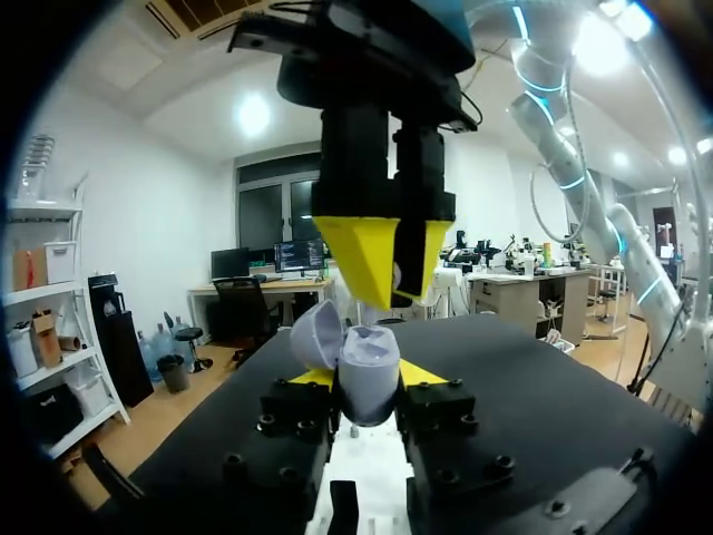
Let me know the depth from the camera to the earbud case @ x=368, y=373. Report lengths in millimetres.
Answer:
~82 millimetres.
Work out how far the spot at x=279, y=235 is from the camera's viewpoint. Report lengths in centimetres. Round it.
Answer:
~306 centimetres.
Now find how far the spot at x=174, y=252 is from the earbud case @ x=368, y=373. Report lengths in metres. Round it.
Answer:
~2.86 metres.
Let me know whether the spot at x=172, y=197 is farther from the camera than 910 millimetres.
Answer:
Yep.
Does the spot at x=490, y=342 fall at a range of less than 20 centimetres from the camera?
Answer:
Nope.
